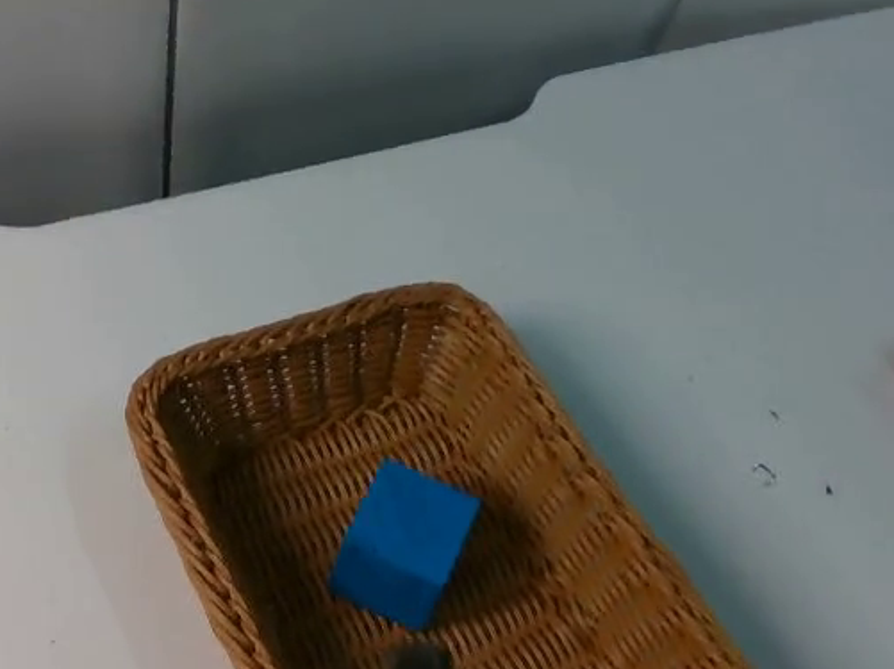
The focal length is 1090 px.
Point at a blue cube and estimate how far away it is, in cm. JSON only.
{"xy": [402, 548], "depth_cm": 48.6}
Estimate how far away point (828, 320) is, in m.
0.704
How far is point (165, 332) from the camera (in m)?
0.611
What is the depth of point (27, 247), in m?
0.630
